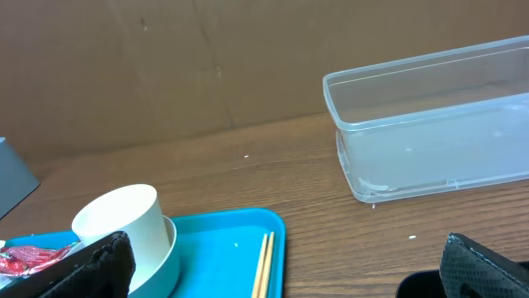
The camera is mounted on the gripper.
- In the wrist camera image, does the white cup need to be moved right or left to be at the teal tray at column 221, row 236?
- Right
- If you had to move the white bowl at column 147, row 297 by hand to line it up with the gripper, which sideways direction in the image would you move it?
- Right
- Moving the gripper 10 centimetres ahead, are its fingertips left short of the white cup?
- Yep
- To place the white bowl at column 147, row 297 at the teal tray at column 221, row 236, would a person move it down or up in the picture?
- Up
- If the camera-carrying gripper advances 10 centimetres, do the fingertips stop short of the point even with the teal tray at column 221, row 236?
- Yep
